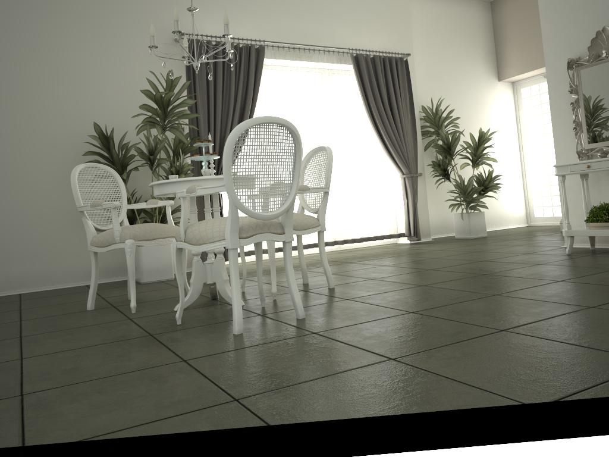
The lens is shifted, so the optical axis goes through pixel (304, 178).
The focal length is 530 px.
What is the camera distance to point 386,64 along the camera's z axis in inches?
282

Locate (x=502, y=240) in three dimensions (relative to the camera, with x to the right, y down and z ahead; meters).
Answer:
(2.48, 0.77, 6.56)

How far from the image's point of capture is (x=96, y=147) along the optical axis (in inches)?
217

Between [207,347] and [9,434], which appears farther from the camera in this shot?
[207,347]

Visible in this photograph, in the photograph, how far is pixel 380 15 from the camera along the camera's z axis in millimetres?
7505

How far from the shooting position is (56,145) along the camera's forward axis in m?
5.33

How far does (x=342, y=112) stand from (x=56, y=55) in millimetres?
3436

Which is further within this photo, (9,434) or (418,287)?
(418,287)

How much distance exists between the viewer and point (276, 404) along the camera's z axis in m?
1.57

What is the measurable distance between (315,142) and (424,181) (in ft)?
6.27

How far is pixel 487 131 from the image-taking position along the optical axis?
7667mm

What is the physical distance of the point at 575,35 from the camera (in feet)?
16.7

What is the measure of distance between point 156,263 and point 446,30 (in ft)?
19.7

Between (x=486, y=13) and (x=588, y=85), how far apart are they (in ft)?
14.9

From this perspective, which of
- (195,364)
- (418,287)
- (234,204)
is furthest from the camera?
(418,287)

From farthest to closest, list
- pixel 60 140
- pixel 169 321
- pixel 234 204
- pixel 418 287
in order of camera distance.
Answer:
1. pixel 60 140
2. pixel 418 287
3. pixel 169 321
4. pixel 234 204

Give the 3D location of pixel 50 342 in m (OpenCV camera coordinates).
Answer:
(-1.31, 0.85, 2.71)

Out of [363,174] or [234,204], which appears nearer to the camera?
[234,204]

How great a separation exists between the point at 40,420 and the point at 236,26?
5.47 m

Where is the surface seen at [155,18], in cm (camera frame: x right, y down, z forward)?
(-169, -181, 594)

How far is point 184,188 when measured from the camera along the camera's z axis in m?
3.22

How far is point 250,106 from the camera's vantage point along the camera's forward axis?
6.10 metres

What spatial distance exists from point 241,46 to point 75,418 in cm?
536
